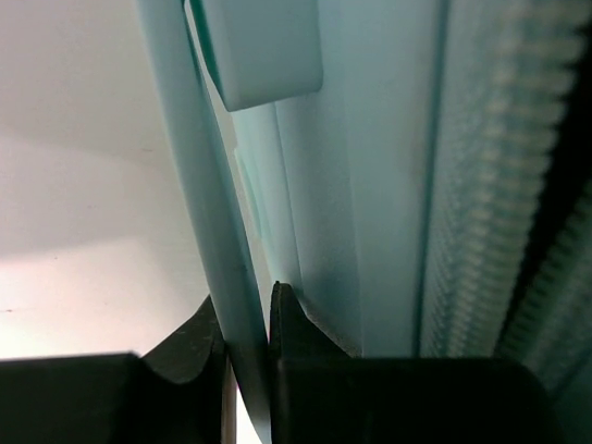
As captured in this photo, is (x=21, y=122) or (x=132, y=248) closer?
(x=21, y=122)

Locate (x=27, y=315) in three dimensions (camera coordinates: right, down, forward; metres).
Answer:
(-0.115, 0.040, 0.177)

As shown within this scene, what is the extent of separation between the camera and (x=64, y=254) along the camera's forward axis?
0.538ft

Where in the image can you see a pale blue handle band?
[200,193]

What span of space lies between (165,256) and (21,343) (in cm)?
7.9

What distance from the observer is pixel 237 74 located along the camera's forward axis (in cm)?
7.6

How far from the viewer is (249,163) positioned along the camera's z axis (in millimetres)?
161

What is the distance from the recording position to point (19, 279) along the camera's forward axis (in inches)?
6.45

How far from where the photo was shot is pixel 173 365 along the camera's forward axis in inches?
2.90

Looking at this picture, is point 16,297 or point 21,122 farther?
point 16,297

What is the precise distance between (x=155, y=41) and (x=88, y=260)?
125mm

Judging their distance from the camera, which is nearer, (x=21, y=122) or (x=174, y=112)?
(x=174, y=112)

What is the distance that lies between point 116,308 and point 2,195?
7.2 centimetres

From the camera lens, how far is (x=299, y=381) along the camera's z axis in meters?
0.033

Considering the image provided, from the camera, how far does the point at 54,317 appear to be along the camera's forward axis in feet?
0.598

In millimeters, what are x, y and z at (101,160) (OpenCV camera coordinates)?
(-67, -21, 146)

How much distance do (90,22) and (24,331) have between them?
0.448 ft

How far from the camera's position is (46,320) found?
18.2 cm
